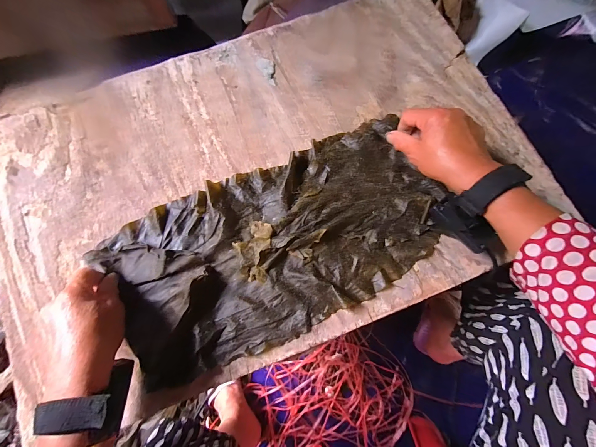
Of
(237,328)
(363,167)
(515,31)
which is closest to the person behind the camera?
(237,328)

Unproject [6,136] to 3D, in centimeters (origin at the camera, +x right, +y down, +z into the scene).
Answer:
(-41.4, -12.4, 39.7)

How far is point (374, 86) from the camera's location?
15.86 inches

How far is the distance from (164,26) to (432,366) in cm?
117.3

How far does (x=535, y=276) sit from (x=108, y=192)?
0.49 m

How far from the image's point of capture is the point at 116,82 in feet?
1.37

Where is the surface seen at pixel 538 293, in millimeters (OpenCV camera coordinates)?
(217, 63, 252)

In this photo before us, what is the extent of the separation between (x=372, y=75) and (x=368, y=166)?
0.15m

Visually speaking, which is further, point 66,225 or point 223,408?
point 223,408

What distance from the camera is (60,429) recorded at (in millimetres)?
216

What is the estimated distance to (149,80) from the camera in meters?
0.42

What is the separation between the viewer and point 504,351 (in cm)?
33.4

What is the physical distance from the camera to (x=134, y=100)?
409 millimetres

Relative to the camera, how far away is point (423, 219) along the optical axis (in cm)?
34.0

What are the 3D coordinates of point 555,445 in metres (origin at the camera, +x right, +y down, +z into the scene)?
(0.248, 0.214, 0.269)

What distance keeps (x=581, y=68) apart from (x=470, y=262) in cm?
103.2

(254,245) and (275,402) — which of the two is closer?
(254,245)

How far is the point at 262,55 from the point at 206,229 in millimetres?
278

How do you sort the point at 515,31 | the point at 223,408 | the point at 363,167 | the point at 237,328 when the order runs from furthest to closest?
the point at 515,31 → the point at 223,408 → the point at 363,167 → the point at 237,328

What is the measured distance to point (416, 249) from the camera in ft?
1.12

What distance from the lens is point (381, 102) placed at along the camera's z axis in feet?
1.30

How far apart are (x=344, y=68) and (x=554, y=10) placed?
2.718 ft

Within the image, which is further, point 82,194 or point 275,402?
point 275,402
